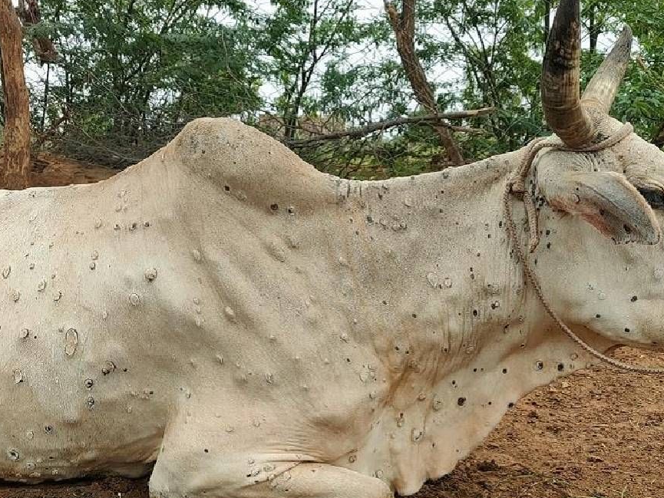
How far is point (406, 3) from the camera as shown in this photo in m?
7.52

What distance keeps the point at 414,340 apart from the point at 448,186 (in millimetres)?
577

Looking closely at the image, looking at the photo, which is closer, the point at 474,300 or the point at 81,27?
the point at 474,300

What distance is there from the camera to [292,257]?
3.19 m

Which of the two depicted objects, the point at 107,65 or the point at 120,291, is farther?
the point at 107,65

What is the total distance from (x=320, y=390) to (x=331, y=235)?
56cm

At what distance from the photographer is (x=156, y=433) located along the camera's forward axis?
3.20 metres

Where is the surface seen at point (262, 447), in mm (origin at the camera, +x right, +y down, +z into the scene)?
(-225, 650, 2981)

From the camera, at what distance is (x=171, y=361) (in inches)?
123

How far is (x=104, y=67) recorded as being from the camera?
868cm

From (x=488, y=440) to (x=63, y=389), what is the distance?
6.33 feet

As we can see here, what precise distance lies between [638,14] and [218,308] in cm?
584

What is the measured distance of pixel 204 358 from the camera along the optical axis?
3.10 meters

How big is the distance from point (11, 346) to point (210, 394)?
0.77 m

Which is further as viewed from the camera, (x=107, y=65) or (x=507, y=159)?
(x=107, y=65)

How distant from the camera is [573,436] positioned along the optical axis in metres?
4.20

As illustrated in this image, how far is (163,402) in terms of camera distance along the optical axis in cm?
314

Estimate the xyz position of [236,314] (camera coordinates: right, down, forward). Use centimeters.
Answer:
(-32, 22, 310)

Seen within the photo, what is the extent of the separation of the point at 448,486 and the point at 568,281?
1.00 meters

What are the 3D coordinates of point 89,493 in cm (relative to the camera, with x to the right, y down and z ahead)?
(-85, 85, 321)

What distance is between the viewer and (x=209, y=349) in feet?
10.2
